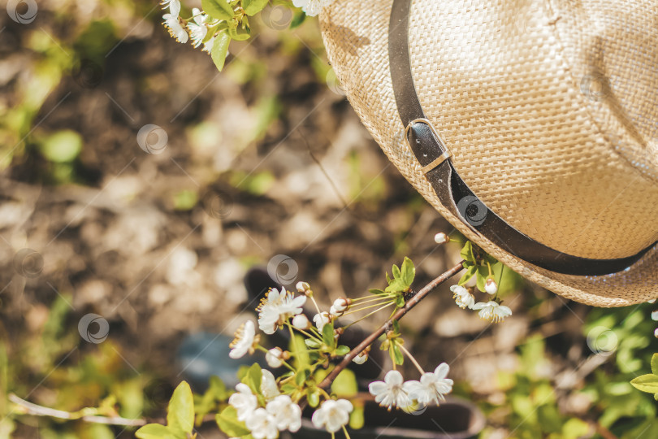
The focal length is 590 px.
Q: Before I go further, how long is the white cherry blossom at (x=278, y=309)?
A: 0.031 m end to end.
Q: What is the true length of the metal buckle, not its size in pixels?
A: close to 0.030 m
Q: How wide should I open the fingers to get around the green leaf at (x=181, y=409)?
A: Just about 0.015 m.
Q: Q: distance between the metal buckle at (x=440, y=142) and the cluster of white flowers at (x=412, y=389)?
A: Looks like 0.142 m.
